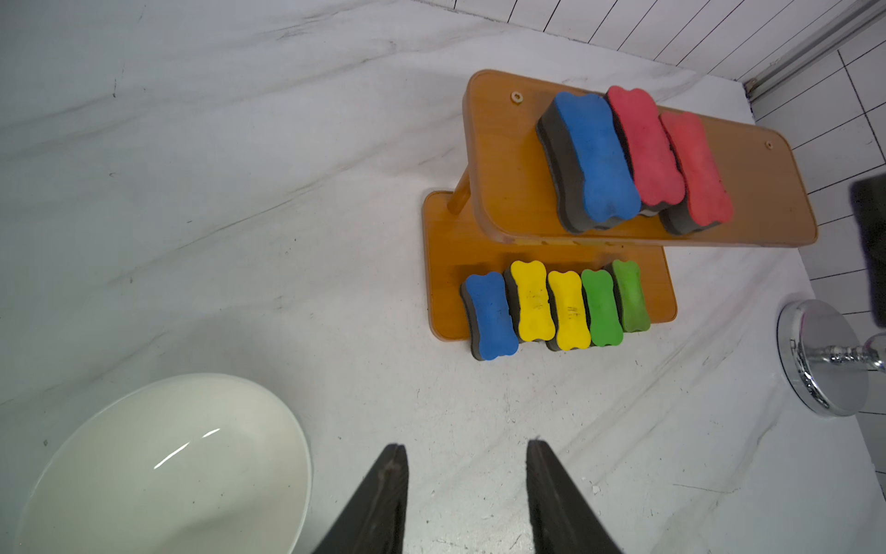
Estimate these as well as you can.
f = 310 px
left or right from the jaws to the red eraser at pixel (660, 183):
right
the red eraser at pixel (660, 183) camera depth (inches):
6.8
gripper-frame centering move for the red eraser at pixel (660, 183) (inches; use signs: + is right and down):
[4.4, -2.1]
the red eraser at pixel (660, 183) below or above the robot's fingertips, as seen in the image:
above
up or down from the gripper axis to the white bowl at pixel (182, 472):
down
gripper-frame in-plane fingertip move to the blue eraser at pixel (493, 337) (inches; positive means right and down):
[1.2, 2.8]
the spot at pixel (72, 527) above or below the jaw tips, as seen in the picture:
below
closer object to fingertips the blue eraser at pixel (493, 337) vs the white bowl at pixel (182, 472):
blue eraser
